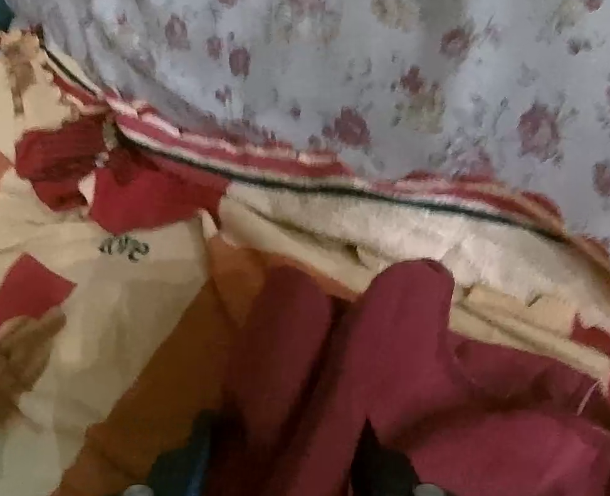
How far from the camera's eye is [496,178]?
7.63 inches

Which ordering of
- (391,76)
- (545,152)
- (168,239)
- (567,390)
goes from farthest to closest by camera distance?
(168,239), (391,76), (545,152), (567,390)

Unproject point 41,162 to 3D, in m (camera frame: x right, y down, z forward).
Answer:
(-0.209, -0.081, 0.257)

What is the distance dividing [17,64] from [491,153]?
1.470ft

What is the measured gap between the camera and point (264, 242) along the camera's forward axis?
0.742ft

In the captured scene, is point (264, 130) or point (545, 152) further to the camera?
point (264, 130)

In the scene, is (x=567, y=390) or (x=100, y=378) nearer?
(x=567, y=390)

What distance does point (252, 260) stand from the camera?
22.2cm

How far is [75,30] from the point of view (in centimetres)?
31.1

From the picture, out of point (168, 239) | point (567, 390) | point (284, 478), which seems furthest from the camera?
point (168, 239)

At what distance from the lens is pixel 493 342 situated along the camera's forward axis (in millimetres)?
182

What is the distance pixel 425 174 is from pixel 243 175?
0.390 feet

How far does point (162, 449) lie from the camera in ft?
0.49

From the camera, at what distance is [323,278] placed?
0.681 feet

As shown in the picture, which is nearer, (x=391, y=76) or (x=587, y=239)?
(x=587, y=239)

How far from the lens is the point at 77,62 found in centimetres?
32.3

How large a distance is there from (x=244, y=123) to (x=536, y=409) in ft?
0.81

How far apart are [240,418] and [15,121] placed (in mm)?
361

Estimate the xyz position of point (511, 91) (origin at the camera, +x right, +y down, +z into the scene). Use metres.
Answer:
(0.109, -0.088, 0.173)

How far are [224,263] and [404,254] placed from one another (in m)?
0.10

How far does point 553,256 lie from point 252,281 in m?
0.17

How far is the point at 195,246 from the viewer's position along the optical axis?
236mm

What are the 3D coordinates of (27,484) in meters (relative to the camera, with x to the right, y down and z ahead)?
(-0.146, 0.117, 0.135)
